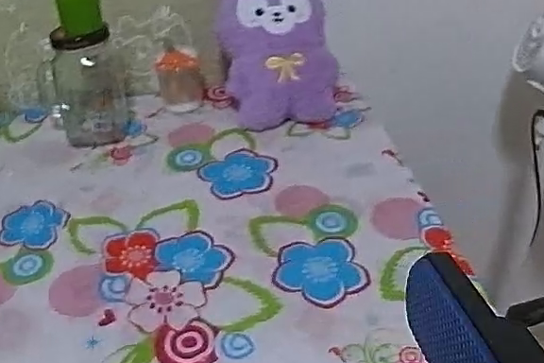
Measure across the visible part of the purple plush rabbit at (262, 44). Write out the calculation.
True size ~ 13.1 cm
Endpoints: (222, 51), (326, 33)
Apparent size = sqrt((326 - 222)**2 + (51 - 33)**2) = 106 px
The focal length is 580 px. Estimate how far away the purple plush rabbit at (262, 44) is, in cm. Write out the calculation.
Distance = focal length * true size / apparent size = 580 * 13.1 / 106 = 71.7 cm
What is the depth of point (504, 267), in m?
1.034
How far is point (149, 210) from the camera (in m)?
0.573
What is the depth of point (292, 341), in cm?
39.8
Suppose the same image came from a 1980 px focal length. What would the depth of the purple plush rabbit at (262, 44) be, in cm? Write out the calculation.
Distance = focal length * true size / apparent size = 1980 * 13.1 / 106 = 244.7 cm
